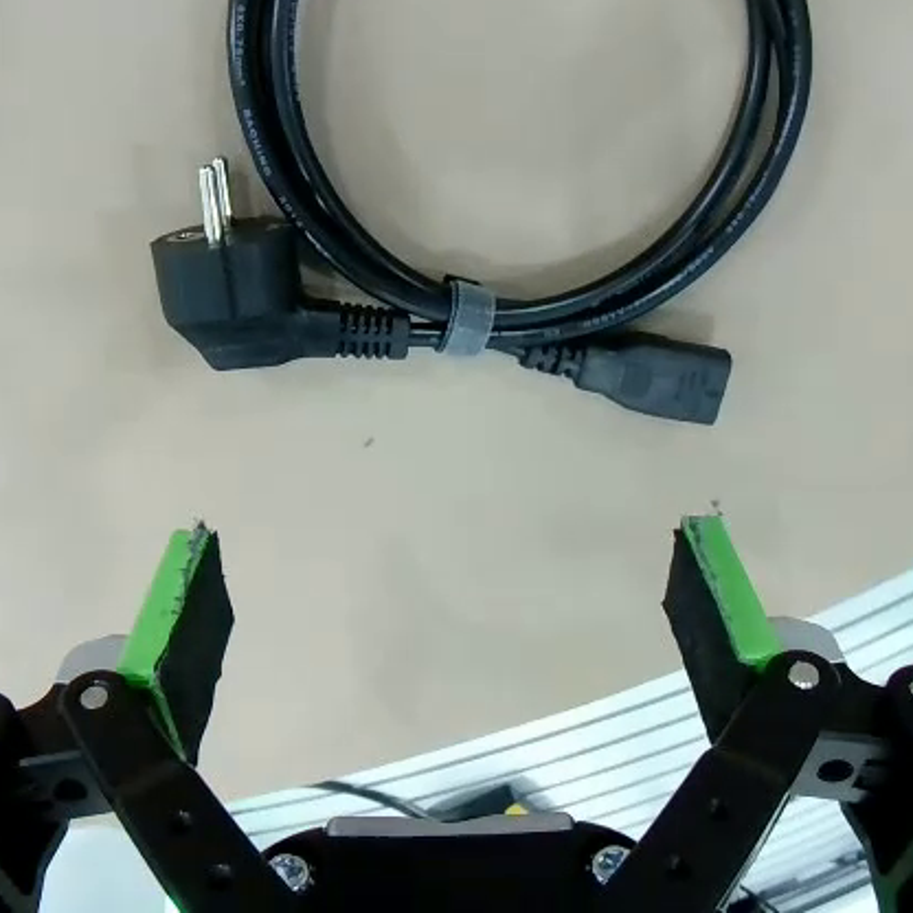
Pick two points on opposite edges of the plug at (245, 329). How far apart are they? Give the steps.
Physical span ≈ 3.4 cm
Endpoints: (213, 367), (297, 269)
Apparent span = √((297 - 213)² + (367 - 269)²) = 129 px
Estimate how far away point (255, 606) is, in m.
0.265
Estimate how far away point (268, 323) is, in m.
0.195
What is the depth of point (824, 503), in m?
0.267
